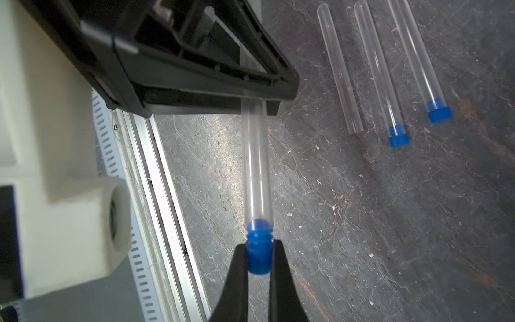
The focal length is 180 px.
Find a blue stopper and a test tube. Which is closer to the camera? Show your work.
Blue stopper: at (260, 244), depth ≈ 8.5 cm
Test tube: at (428, 83), depth ≈ 18.8 cm
Compare the depths: 8.5 < 18.8
Closer to the camera: blue stopper
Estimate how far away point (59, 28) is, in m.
0.061
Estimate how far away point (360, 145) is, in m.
0.213
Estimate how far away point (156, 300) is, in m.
0.297
